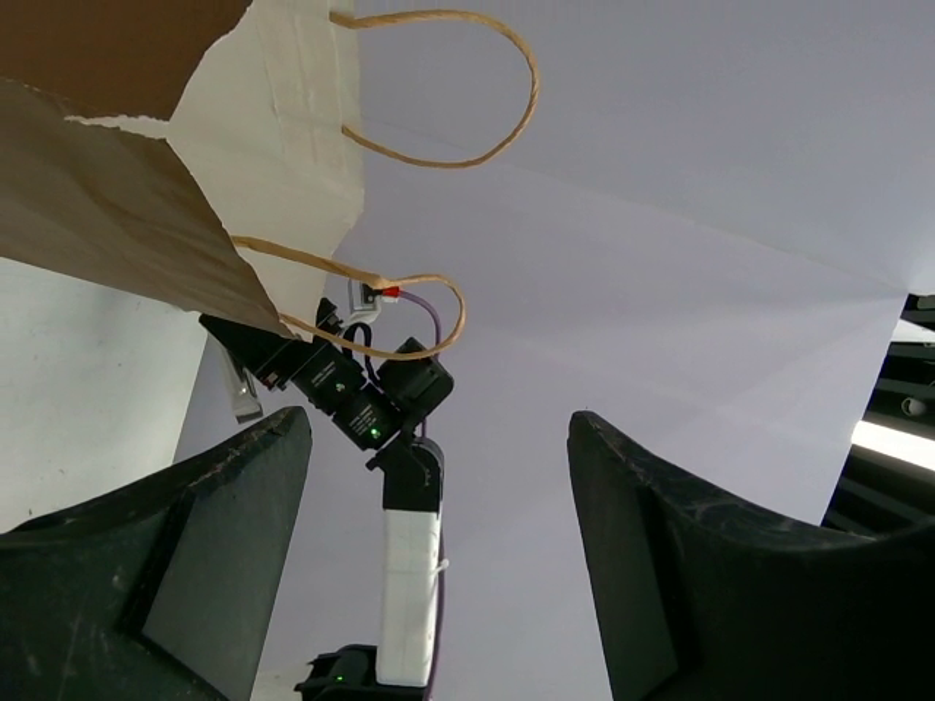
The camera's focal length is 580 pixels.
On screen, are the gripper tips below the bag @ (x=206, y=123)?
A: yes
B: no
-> A
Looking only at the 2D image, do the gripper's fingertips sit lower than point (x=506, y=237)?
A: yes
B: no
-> A
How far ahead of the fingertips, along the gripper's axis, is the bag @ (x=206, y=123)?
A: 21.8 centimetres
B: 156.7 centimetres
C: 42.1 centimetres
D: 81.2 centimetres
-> A
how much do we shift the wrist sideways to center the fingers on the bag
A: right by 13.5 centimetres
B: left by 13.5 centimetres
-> B
